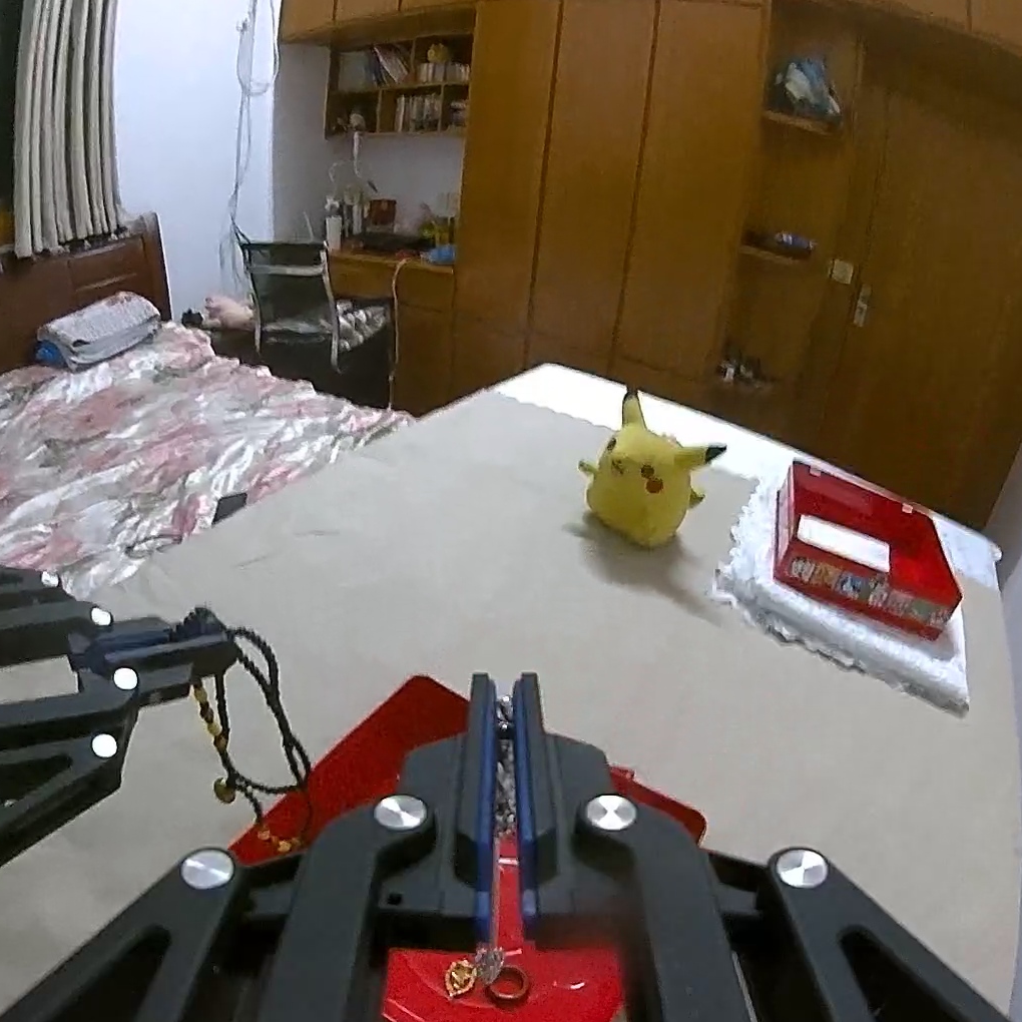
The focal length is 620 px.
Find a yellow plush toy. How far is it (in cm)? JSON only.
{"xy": [641, 491], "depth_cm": 69.1}
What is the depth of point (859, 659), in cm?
60.1
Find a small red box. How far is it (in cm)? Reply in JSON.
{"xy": [914, 595], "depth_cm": 60.9}
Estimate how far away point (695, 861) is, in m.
0.070
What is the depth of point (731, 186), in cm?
164.4
